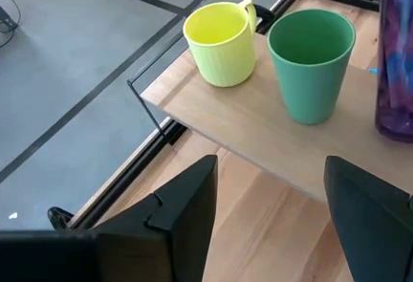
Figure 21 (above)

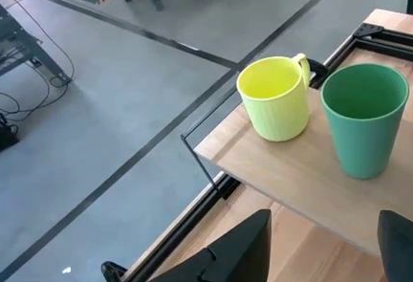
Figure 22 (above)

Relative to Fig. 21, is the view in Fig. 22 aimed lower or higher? higher
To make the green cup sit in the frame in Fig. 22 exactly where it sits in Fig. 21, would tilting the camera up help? no
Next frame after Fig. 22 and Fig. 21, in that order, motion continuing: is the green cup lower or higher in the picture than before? higher
